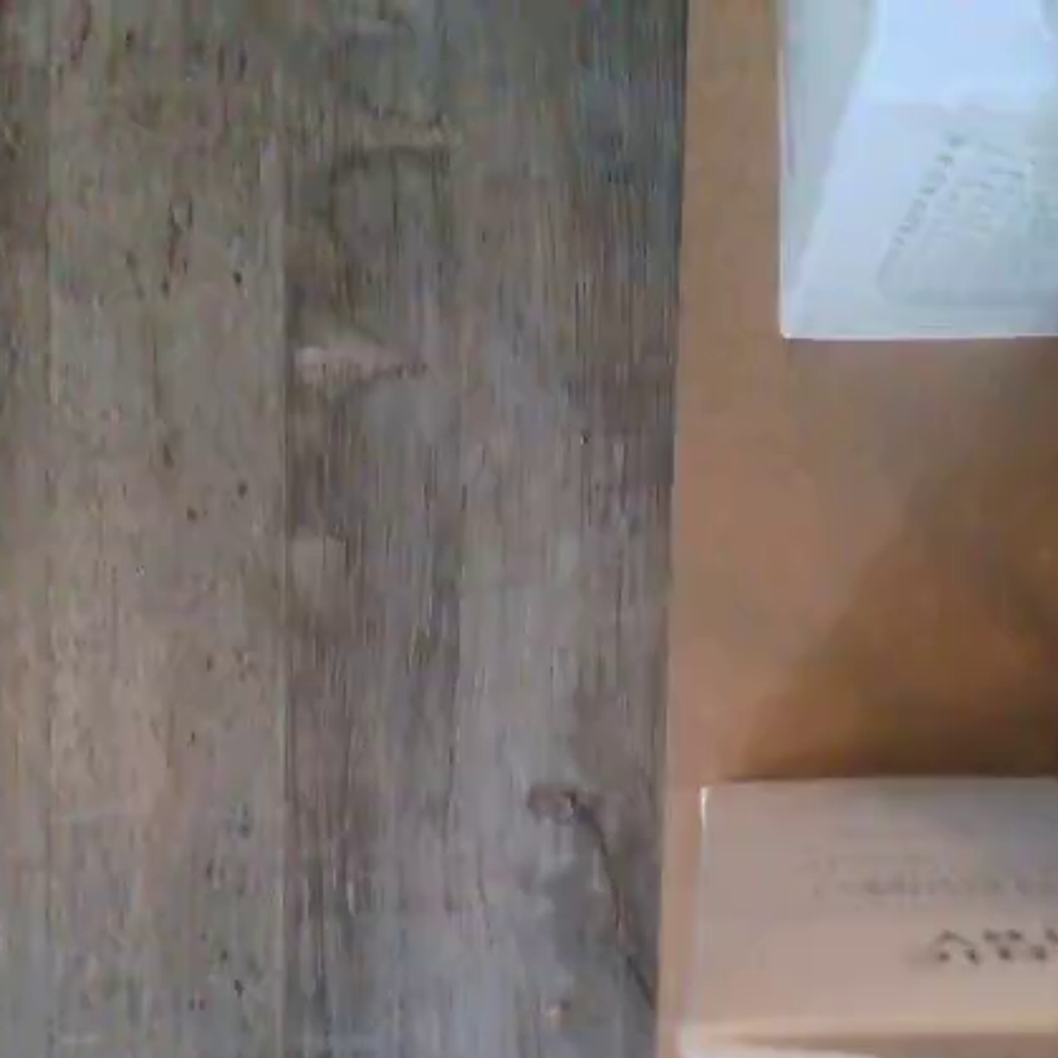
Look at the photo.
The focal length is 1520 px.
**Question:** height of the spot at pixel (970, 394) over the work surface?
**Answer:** 0.0 cm.

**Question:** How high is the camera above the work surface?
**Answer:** 28.7 cm.

